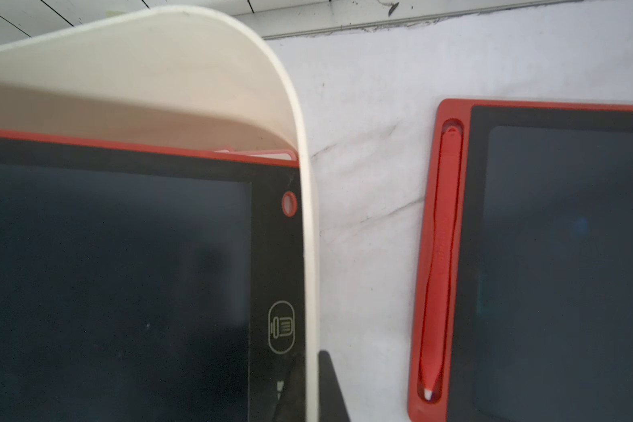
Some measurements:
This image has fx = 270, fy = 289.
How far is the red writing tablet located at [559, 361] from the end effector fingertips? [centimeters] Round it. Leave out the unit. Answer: 10
